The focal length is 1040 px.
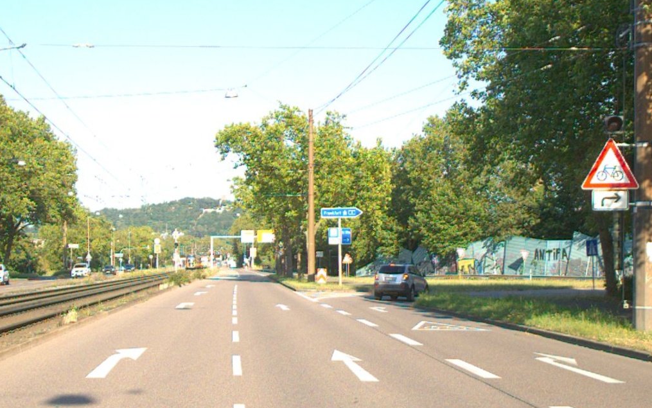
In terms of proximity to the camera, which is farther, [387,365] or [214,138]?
[214,138]

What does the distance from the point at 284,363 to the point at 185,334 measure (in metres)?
6.35

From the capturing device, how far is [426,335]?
23.0 m

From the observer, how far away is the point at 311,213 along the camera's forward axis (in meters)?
72.2

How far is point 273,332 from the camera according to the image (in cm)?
2280

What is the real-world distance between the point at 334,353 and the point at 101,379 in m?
5.30

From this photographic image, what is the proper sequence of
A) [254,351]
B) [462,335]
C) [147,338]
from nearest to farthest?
[254,351] < [147,338] < [462,335]

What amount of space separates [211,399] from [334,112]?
6703 centimetres

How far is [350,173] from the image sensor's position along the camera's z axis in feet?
251

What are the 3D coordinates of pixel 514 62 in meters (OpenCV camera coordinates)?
(7.30, -5.21, 41.03)

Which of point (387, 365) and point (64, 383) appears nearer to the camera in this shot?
point (64, 383)

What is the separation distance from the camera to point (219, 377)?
1391 centimetres

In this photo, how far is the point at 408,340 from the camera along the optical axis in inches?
823

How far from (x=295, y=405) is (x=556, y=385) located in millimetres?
3999

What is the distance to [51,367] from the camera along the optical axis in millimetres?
14779

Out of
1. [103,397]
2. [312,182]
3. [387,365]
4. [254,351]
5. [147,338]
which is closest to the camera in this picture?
[103,397]

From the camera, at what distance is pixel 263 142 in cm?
7624

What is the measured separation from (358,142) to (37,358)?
63.5 metres

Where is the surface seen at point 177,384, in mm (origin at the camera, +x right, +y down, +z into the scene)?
(-1870, 2165, 12890)

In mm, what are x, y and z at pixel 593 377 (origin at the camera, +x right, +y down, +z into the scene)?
(3702, 2294, 14424)

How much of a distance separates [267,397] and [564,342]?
10552mm

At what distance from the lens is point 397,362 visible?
16.6 meters

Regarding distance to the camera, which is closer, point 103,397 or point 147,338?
point 103,397
